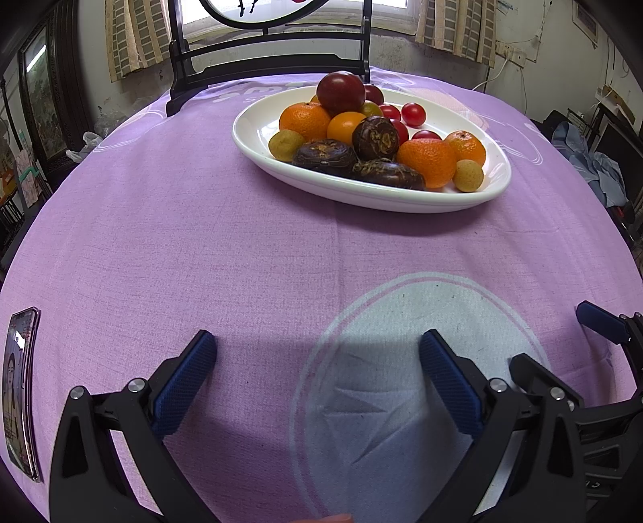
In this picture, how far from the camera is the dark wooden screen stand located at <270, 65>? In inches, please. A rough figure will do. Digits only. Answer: 13
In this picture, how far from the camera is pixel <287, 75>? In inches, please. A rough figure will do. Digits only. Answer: 15
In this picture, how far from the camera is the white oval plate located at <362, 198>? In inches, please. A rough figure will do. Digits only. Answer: 5
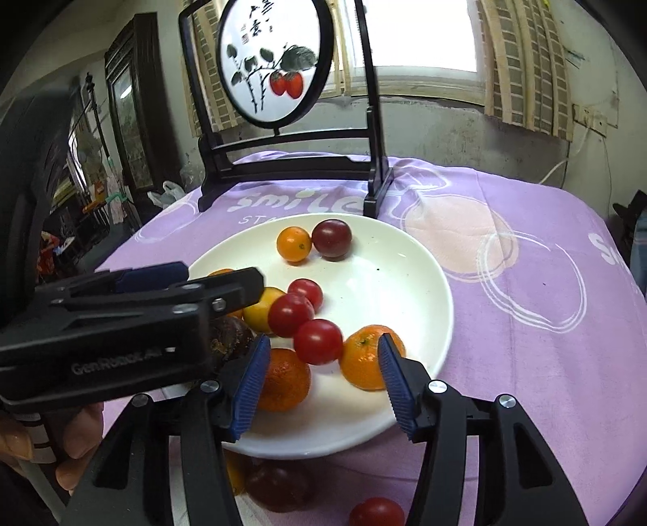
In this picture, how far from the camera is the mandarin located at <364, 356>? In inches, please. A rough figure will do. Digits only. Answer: 6
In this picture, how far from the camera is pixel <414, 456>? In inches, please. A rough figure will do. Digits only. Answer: 5
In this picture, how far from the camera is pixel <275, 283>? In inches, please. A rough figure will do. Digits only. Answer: 10
